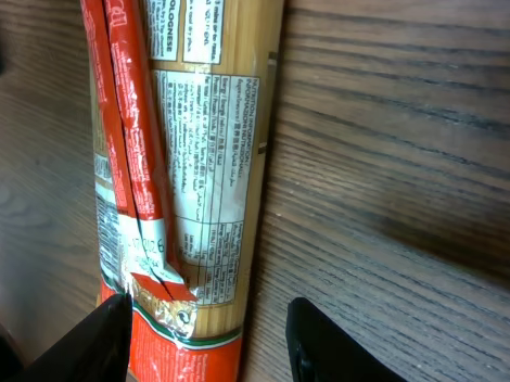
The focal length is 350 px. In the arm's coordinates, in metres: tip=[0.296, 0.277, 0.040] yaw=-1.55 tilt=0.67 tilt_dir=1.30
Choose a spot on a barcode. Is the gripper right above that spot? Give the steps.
Barcode: at (107, 213)
Spot straight below the gripper: (291, 252)
Gap right in the image ~ -0.077 m
Gap up in the image ~ 0.006 m
Image right, in the arm's axes = (cos(yaw), sin(yaw)) = (cos(-1.55), sin(-1.55)) = (0.021, -1.000)
Image up, in the arm's axes = (-sin(yaw), cos(yaw)) = (1.000, 0.021)
Move = gap right * image right + gap up * image up = -0.077 * (0.021, -1.000) + 0.006 * (1.000, 0.021) = (0.004, 0.077) m
New position = tip + move = (0.296, 0.277) + (0.004, 0.077) = (0.300, 0.354) m
Length of the move = sqrt(0.004**2 + 0.077**2) = 0.077 m
Lined up (within 0.02 m)? 0.077 >= 0.02, so no
